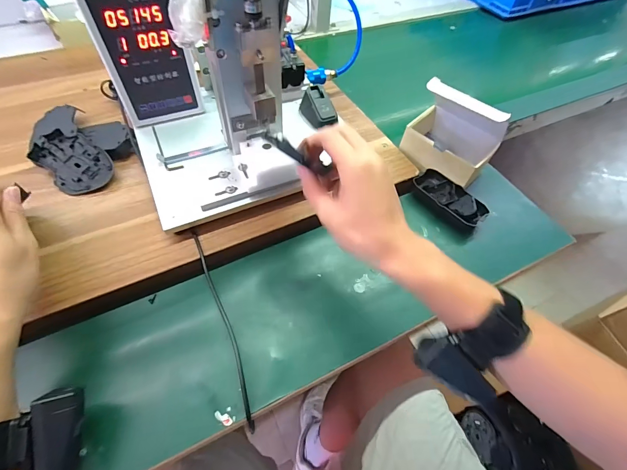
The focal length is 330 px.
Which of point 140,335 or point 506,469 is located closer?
point 140,335

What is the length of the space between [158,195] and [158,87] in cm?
16.8

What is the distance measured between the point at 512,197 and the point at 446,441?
376mm

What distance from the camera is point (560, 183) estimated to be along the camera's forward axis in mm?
1035

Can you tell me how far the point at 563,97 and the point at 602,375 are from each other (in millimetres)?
810

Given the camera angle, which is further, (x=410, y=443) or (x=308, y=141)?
(x=410, y=443)

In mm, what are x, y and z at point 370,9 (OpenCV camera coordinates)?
(163, -650, 938)

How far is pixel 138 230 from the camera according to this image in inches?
16.22

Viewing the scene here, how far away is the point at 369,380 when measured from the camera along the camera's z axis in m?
0.536

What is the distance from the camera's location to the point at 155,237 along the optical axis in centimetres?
40.9

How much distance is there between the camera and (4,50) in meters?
0.853

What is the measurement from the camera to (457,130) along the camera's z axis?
1.743 feet

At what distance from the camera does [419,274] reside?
0.275 metres

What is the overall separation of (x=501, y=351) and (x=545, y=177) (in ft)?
3.376

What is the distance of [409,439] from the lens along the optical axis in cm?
44.4

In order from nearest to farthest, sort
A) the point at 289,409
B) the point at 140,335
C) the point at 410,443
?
1. the point at 140,335
2. the point at 410,443
3. the point at 289,409

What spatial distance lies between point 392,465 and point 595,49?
1.287 meters

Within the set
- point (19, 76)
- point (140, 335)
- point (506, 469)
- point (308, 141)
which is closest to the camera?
point (308, 141)

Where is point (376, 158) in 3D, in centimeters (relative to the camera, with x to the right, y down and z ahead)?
(5.5, -6.7, 28.6)

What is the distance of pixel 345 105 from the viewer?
593 millimetres

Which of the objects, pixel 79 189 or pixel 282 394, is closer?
pixel 282 394

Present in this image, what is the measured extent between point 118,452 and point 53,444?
6.4 cm

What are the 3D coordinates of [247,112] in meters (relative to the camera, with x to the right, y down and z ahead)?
(-0.079, -0.148, 0.394)
